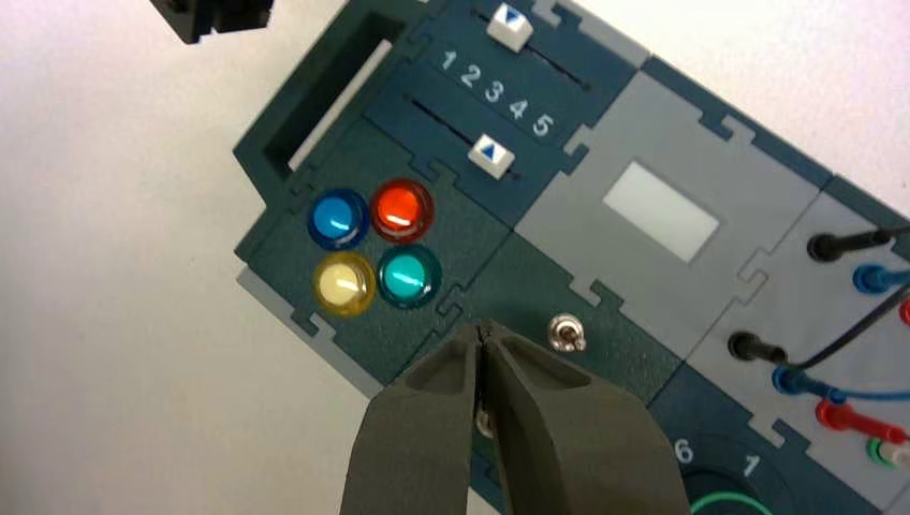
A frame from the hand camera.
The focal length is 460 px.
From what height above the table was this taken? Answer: 31.4 cm
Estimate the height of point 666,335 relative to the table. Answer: 8.7 cm
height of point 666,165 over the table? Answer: 8.6 cm
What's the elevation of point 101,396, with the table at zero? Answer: 0.0 cm
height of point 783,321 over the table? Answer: 8.8 cm
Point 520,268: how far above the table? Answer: 8.6 cm
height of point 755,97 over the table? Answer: 0.0 cm
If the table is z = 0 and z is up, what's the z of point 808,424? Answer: 8.9 cm
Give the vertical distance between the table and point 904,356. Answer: 8.9 cm
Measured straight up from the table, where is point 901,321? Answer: 8.8 cm
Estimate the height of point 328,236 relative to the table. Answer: 9.3 cm
